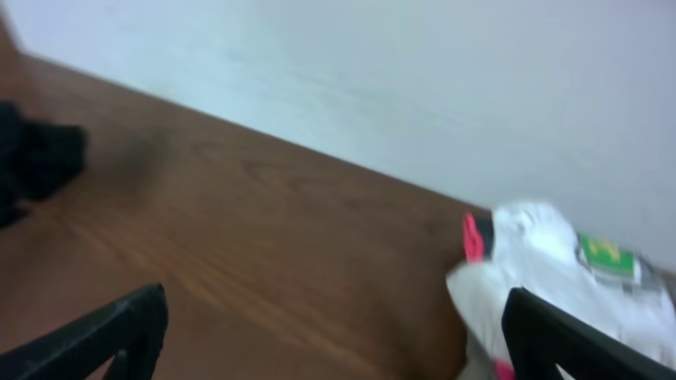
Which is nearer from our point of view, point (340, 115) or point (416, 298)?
point (416, 298)

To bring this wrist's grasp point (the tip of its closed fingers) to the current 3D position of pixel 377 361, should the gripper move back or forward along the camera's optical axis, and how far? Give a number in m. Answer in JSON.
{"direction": "forward", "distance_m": 0.291}

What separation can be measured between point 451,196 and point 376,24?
315mm

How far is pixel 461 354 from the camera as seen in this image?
40.1 cm

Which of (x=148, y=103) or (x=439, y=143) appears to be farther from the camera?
(x=148, y=103)

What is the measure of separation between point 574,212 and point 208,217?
0.57 meters

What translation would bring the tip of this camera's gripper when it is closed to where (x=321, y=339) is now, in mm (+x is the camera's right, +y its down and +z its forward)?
(-15, 140, 302)

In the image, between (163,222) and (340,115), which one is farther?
(340,115)

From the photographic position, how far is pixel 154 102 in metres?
0.73

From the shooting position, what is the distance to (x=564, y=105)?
456 millimetres

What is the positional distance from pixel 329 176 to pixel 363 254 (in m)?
0.17

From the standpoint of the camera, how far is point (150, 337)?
88 millimetres

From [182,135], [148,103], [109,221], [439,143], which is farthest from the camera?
[148,103]

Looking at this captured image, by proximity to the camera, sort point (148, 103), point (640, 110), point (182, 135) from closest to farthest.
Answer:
point (640, 110)
point (182, 135)
point (148, 103)

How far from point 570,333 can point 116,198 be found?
0.59m

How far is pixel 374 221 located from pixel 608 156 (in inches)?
13.43

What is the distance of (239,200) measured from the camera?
1.793ft

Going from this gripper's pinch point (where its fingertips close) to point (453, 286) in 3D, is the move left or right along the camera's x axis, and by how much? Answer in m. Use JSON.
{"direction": "right", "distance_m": 0.138}

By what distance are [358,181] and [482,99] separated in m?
0.24

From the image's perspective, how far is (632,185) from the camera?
1.585 feet

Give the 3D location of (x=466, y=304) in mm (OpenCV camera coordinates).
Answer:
(146, 129, 378)

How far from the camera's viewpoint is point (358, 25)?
1.637 ft

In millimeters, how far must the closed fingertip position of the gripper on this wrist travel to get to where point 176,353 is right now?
352

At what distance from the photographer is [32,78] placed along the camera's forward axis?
0.74m

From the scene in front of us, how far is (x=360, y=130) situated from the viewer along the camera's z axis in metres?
0.60

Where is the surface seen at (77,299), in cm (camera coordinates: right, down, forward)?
(-30.2, 13.0, 39.8)

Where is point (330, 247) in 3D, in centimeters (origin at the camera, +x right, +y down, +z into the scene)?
(-0.7, 8.5, 49.6)
